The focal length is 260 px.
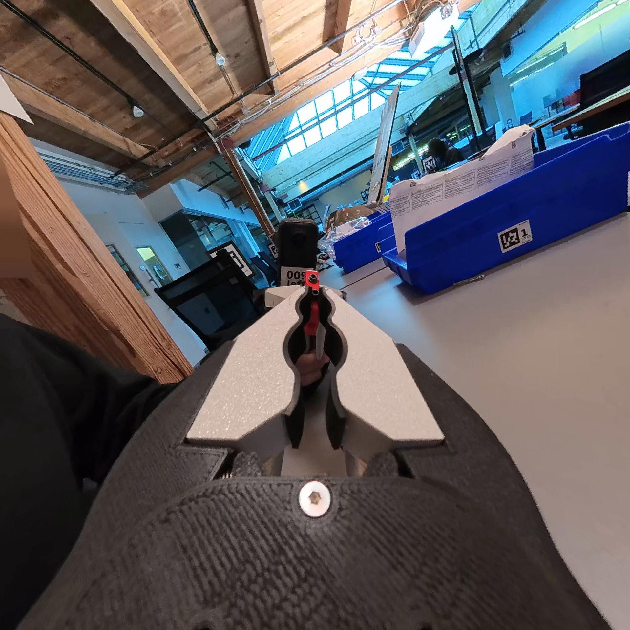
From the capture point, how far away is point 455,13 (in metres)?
3.695

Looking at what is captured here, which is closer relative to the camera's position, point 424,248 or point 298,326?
point 298,326

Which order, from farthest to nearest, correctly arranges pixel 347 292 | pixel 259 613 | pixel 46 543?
pixel 347 292
pixel 46 543
pixel 259 613

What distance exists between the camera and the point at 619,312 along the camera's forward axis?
204mm

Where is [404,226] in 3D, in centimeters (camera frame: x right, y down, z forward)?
(16.6, -16.3, 48.8)

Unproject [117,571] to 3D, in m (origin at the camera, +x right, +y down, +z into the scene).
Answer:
(-0.031, 0.040, 0.041)

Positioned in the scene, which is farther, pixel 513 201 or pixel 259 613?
pixel 513 201

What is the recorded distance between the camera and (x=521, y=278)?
1.038ft

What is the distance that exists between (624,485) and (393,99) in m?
1.369

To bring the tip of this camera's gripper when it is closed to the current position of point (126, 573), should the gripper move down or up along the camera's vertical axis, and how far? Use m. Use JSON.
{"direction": "down", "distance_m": 0.055}

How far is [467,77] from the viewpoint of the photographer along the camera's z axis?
2905 millimetres

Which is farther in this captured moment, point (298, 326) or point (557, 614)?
point (298, 326)

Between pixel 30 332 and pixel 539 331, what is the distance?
541mm

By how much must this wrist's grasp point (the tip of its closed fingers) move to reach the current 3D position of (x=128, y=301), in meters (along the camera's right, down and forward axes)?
(-0.519, -0.023, 0.582)

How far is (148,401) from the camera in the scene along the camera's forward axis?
0.352 metres

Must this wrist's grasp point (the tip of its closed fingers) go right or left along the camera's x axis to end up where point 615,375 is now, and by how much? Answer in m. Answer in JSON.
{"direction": "right", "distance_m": 0.185}

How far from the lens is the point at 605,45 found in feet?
12.675

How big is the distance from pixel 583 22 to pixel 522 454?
23.811 feet

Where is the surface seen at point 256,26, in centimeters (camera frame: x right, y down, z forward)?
(-70.2, -347.3, 318.4)

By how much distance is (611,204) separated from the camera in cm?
33.9

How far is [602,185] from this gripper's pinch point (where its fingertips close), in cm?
42.6

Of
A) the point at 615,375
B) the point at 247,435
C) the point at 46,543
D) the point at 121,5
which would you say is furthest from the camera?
the point at 121,5

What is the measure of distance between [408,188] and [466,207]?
0.467ft

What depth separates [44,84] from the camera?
2.779m

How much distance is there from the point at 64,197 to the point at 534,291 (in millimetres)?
1027

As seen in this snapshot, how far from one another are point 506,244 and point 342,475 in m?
0.365

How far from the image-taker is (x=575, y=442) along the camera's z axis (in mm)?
141
